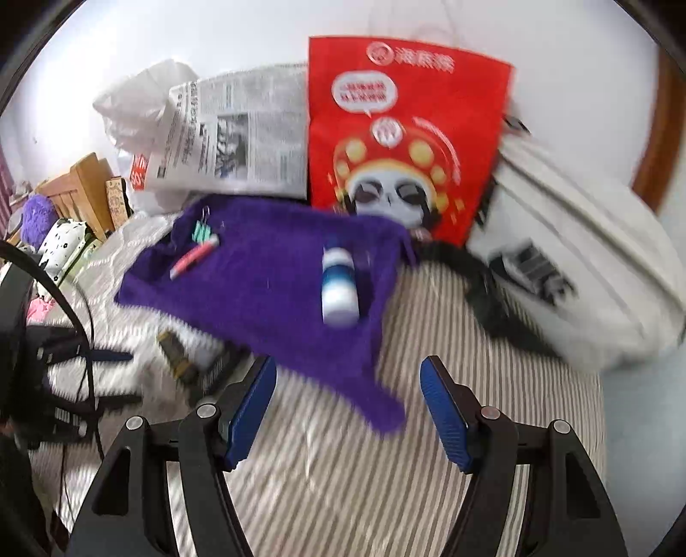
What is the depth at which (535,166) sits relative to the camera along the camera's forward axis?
0.204 m

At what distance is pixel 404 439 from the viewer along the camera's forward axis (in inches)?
7.71

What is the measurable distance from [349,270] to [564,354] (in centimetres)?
27.7

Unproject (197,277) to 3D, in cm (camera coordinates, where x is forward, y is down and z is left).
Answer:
(30.4, -1.9, 19.7)

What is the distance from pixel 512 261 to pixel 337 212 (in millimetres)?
239

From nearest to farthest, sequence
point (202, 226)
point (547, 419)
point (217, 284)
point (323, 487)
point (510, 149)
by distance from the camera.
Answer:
point (323, 487), point (547, 419), point (510, 149), point (217, 284), point (202, 226)

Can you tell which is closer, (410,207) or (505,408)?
(505,408)

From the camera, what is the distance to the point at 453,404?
78 millimetres

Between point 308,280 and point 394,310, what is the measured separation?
0.343ft

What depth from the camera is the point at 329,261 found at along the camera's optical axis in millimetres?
284

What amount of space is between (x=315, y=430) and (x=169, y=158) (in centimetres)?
41.8

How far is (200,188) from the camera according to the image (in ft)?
1.099

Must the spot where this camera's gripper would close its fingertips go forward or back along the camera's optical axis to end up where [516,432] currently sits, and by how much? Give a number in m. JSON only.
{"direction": "back", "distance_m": 0.070}

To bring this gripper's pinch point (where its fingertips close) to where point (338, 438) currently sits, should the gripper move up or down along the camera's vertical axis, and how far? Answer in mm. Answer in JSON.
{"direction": "down", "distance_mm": 86}

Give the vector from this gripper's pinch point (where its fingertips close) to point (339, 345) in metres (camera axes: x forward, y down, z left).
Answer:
(0.121, 0.015, 0.010)

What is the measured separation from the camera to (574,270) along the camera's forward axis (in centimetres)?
19.7

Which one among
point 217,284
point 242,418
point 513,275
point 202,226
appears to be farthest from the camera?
point 202,226

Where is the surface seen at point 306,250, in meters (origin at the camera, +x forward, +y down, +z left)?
(0.341, -0.055, 0.056)

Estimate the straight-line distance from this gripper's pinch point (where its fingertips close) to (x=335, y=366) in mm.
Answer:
77

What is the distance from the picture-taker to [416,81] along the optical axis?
0.208 m

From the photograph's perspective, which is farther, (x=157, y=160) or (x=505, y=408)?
(x=157, y=160)

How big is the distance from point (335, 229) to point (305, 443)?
0.261 m

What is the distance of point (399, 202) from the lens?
31.7cm

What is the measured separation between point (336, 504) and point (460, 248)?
32.3 cm

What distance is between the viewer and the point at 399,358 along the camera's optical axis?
0.821 ft

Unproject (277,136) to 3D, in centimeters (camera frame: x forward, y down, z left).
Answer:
(30.1, -21.0, 9.6)

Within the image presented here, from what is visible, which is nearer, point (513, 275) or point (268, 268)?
point (513, 275)
